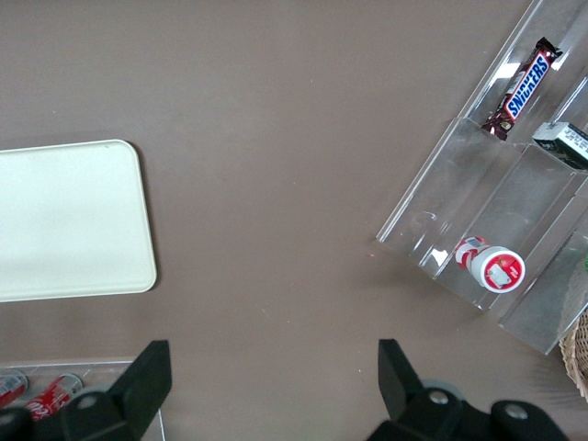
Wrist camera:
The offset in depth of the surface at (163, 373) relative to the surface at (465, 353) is -48.5 centimeters.
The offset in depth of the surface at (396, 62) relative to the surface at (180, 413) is -12.2 centimeters.
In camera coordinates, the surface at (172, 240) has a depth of 61.6 centimeters.
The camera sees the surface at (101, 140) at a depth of 59.3 centimeters.
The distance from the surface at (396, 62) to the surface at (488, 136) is 17.7 centimeters.
